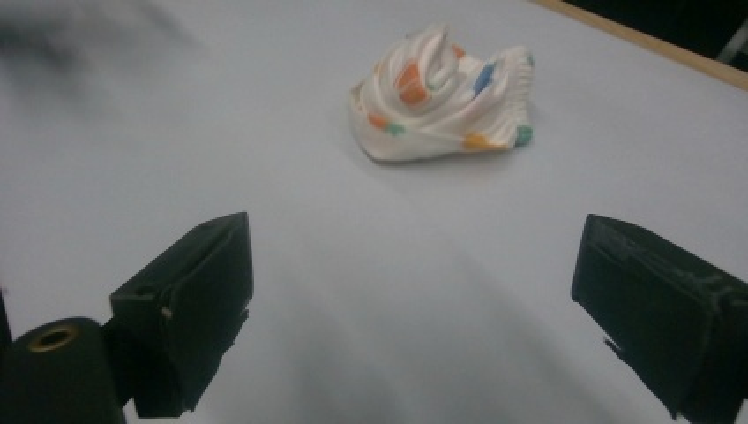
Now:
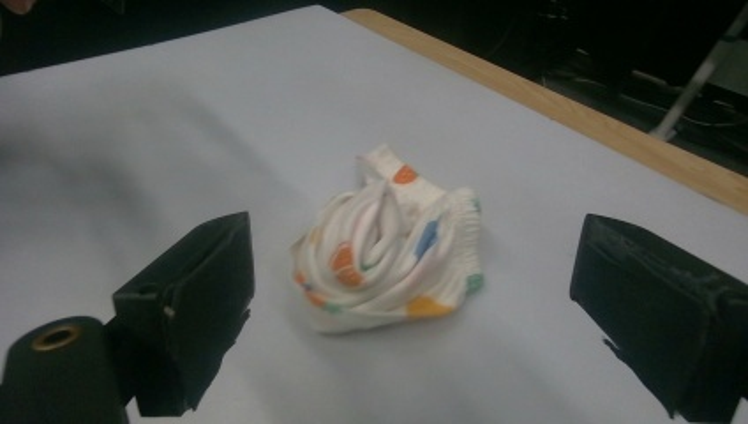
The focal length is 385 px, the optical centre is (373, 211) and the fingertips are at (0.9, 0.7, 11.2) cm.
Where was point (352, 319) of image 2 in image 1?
[413, 139]
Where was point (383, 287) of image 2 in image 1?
[444, 112]
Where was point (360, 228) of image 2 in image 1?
[426, 51]
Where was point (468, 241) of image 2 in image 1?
[519, 94]
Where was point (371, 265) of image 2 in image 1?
[434, 86]
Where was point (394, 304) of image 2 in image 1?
[452, 133]
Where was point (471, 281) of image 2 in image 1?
[521, 131]
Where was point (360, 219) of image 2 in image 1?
[426, 45]
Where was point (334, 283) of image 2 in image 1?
[397, 104]
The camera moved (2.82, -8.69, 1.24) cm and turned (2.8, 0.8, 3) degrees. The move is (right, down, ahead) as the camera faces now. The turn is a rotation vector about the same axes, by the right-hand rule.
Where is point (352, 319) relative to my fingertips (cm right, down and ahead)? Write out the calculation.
Match in image 1: (413, 139)
Lens distortion: small
Without the rotation = (413, 139) rotated by (-2.8, -0.8, -3) degrees = (404, 157)
Shift in y = 157 - 319 = -162 px
Pixels from centre = 157 - 211 = -54 px
Depth = (focal length * move down - pixels from centre * move ahead) / shift = (385 * (-8.69) - (-54) * 1.24) / (-162) = (-3345.65 - (-66.96)) / (-162) = -3278.69 / (-162) = 20.2 cm
Right of the camera = (x - centre x) * depth / focal length = (352 - 373) * 20.2 / 385 = -1.1 cm
Down from the camera = (y - centre y) * depth / focal length = (319 - 211) * 20.2 / 385 = 5.7 cm
From the fingertips = (right, down, depth) - fingertips = (-1.1, 5.7, 20.2) - (0.9, 0.7, 11.2) = (-2.0, 5.0, 9.0) cm
Would the fingertips close on that exact spot? no
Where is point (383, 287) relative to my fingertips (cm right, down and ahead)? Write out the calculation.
Match in image 1: (444, 112)
Lens distortion: small
Without the rotation = (444, 112) rotated by (-2.8, -0.8, -3) degrees = (433, 129)
Shift in y = 129 - 287 = -158 px
Pixels from centre = 129 - 211 = -82 px
Depth = (focal length * move down - pixels from centre * move ahead) / shift = (385 * (-8.69) - (-82) * 1.24) / (-158) = (-3345.65 - (-101.68)) / (-158) = -3243.97 / (-158) = 20.5 cm
Right of the camera = (x - centre x) * depth / focal length = (383 - 373) * 20.5 / 385 = 0.5 cm
Down from the camera = (y - centre y) * depth / focal length = (287 - 211) * 20.5 / 385 = 4.0 cm
From the fingertips = (right, down, depth) - fingertips = (0.5, 4.0, 20.5) - (0.9, 0.7, 11.2) = (-0.4, 3.3, 9.3) cm
Would the fingertips close on that exact spot? no
